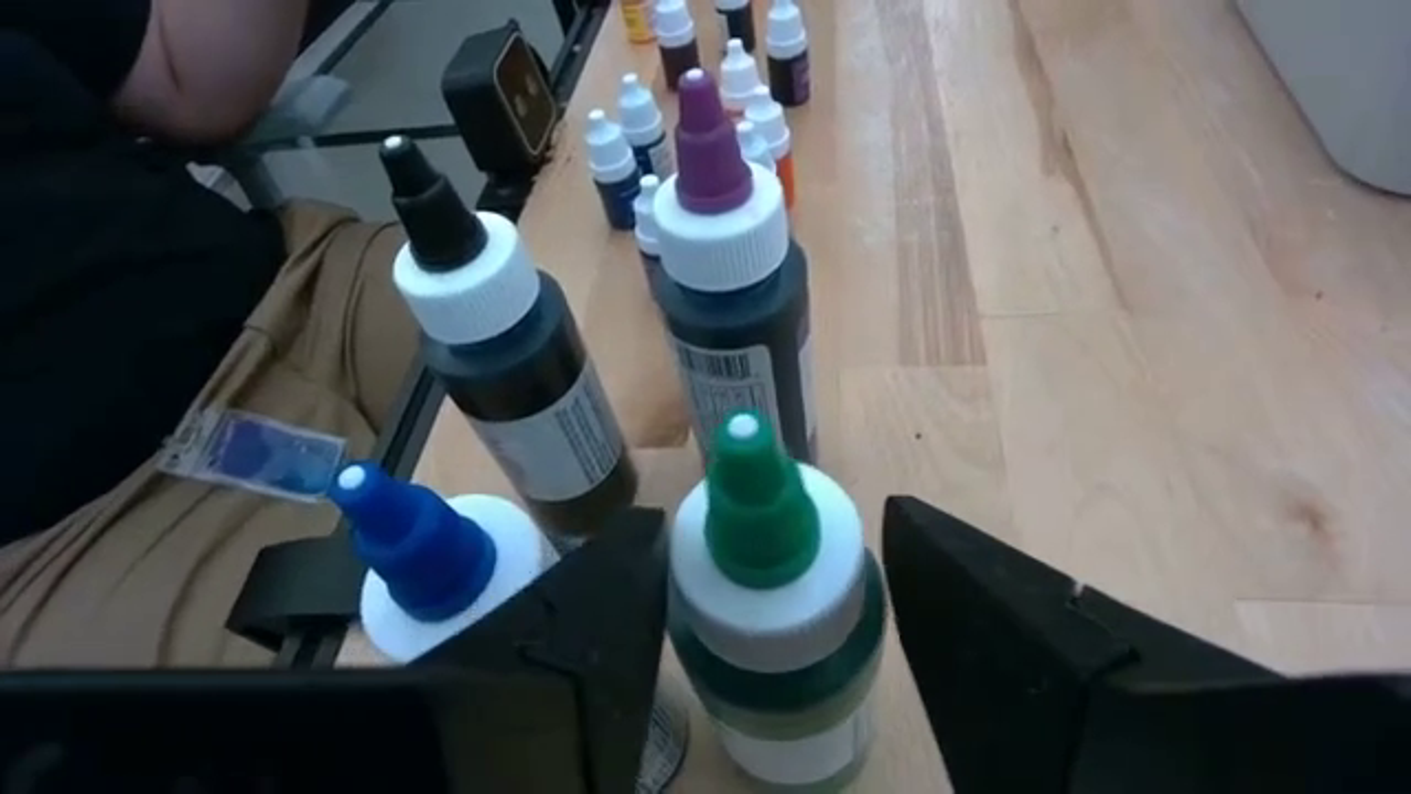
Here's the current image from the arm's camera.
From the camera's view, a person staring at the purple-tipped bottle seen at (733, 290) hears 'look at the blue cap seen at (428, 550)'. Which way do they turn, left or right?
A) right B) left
B
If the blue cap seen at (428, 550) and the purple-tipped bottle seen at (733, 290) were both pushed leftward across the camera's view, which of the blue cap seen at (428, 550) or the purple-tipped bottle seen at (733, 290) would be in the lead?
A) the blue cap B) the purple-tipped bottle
A
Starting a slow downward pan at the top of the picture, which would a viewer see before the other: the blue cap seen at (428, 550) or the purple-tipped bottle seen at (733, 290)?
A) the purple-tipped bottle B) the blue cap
A
